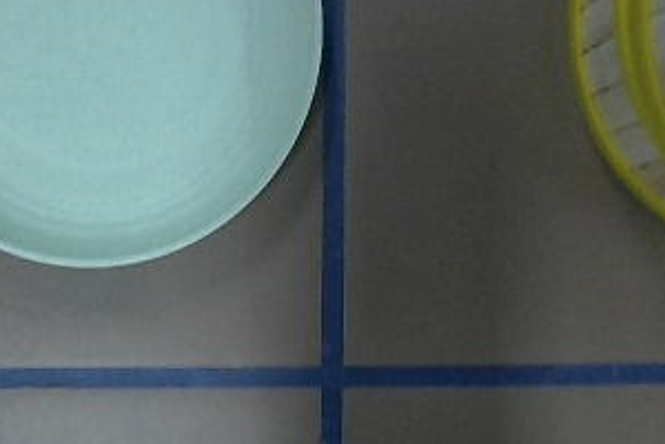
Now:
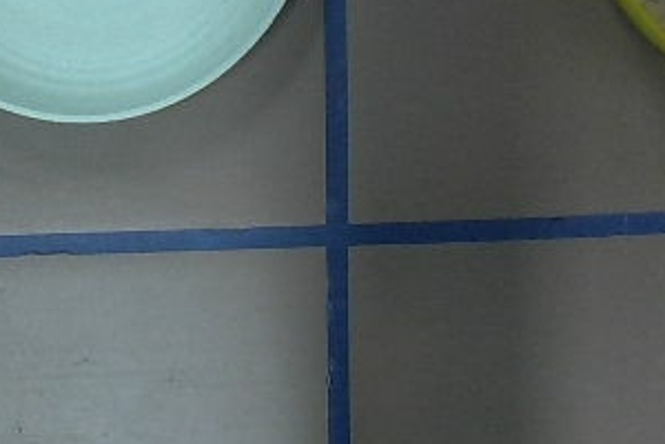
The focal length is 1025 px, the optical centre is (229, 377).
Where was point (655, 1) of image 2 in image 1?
[644, 168]
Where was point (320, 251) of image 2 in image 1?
[314, 391]
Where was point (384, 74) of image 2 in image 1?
[380, 223]
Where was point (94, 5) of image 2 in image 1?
[98, 150]
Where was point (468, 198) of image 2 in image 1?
[460, 344]
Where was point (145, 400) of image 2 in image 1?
out of view
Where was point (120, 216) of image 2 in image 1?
[118, 352]
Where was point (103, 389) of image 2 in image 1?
out of view
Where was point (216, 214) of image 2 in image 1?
[212, 353]
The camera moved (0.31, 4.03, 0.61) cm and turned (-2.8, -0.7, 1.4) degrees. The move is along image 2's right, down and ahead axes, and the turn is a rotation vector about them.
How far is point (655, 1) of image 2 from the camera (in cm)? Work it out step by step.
Same point in image 1: (644, 168)
Lens distortion: small
Corrected for the turn = (644, 168) rotated by (2.8, 0.7, -1.4) degrees = (658, 104)
Parallax in y = 104 − 1 = 103 px
Pixels from centre = 104 − 377 = -273 px
Depth = (focal length × move down − pixels from centre × move ahead) / parallax = (1025 × 4.03 − (-273) × 0.61) / 103 = (4130.75 − (-166.53)) / 103 = 4297.28 / 103 = 41.7 cm
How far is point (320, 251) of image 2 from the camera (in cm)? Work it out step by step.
Same point in image 1: (314, 391)
Lens distortion: small
Corrected for the turn = (314, 391) rotated by (2.8, 0.7, -1.4) degrees = (326, 339)
Parallax in y = 339 − 251 = 88 px
Pixels from centre = 339 − 377 = -38 px
Depth = (focal length × move down − pixels from centre × move ahead) / parallax = (1025 × 4.03 − (-38) × 0.61) / 88 = (4130.75 − (-23.18)) / 88 = 4153.93 / 88 = 47.2 cm
